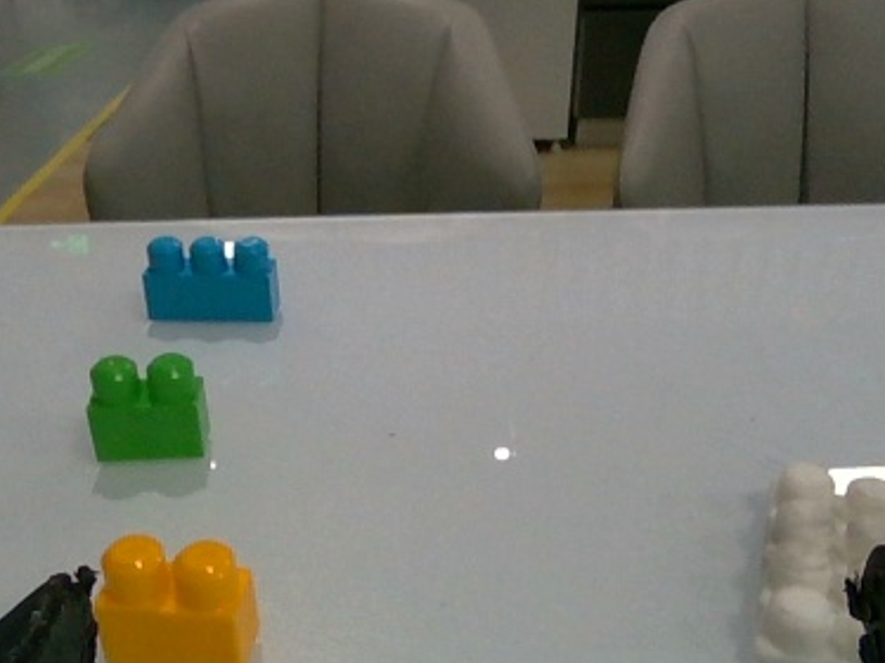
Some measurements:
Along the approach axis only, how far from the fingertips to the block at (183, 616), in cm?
21.2 cm
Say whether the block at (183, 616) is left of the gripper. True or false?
true
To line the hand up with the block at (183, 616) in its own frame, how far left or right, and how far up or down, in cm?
8.4 cm left and 22.2 cm down
